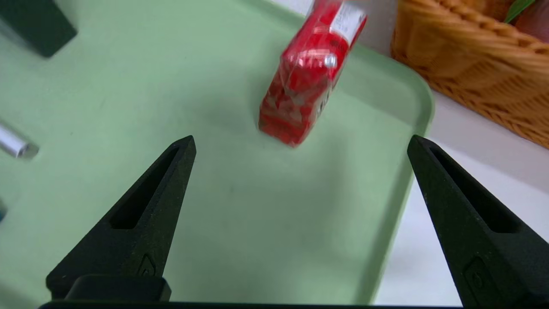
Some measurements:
- How far off is the packet at (x=311, y=81) from whoever took this picture? Tell me briefly.
- Depth: 123mm.
- So how far away from us is the surface at (x=487, y=249) in this picture? Answer in a sentence.
- I'd say 69mm.
- Give the depth of the surface at (x=317, y=104) relative to the camera. Tell me briefly.
- About 140mm.
- Between the surface at (x=171, y=249) and the surface at (x=110, y=34), what's closest to the camera? Tell me briefly.
- Looks like the surface at (x=171, y=249).
- From where this photo was taken, how far away is the surface at (x=159, y=83)? Answer in a sentence.
- The surface at (x=159, y=83) sits about 207mm away.
- Estimate how far the surface at (x=110, y=34) lies from the packet at (x=311, y=81) in the physical scene. Tell me briefly.
- 184mm
- In this picture, how far from the camera is the surface at (x=197, y=110)? Tell me briefly.
- Looks like 203mm.
- The surface at (x=404, y=85) — depth? Tell me briefly.
- Depth: 227mm.
